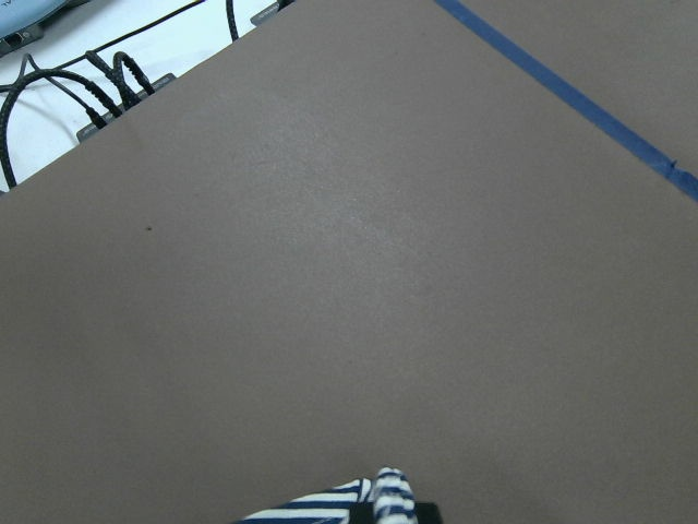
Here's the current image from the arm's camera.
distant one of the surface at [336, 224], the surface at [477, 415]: The surface at [336, 224]
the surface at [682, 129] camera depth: 10 inches
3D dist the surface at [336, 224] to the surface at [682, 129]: 7 inches
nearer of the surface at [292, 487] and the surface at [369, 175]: The surface at [292, 487]
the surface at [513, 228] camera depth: 9 inches
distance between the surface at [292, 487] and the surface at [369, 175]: 6 inches
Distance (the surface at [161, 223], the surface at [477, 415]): 7 inches
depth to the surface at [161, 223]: 10 inches
